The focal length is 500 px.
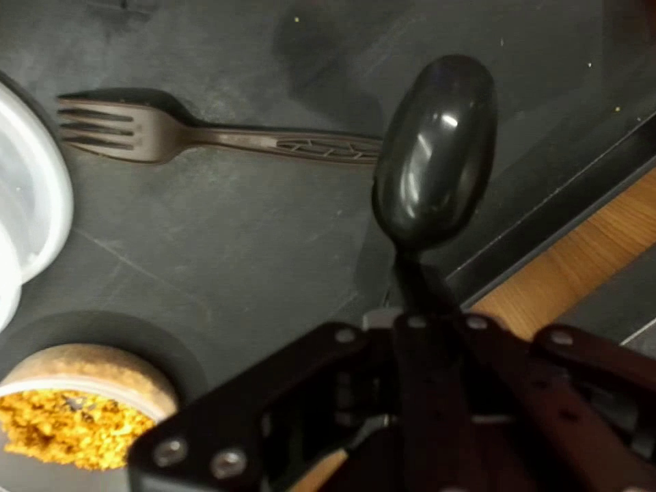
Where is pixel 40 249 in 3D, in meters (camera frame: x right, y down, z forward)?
(-0.136, 0.001, 0.238)

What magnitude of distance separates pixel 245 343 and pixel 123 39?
0.539 feet

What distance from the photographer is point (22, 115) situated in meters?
0.21

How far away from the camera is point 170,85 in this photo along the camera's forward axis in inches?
8.39

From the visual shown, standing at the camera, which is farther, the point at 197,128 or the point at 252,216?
the point at 252,216

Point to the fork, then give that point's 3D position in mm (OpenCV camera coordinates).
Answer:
(212, 137), at (-52, -49, 223)

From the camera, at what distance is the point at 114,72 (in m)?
0.21

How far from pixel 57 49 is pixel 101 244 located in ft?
0.29

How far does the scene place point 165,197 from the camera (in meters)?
0.24

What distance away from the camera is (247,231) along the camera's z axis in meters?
0.25

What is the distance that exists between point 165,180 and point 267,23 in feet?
0.28

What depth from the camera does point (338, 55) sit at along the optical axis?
0.21 metres

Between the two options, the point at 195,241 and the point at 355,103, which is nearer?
the point at 355,103

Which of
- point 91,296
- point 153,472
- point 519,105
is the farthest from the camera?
point 91,296

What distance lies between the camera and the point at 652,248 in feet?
0.86

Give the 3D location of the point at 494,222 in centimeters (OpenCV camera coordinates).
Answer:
(8.7, -1.2, 26.3)

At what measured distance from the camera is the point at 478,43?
0.714 feet

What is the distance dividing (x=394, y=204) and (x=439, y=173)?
0.02m

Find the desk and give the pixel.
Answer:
(267, 260)
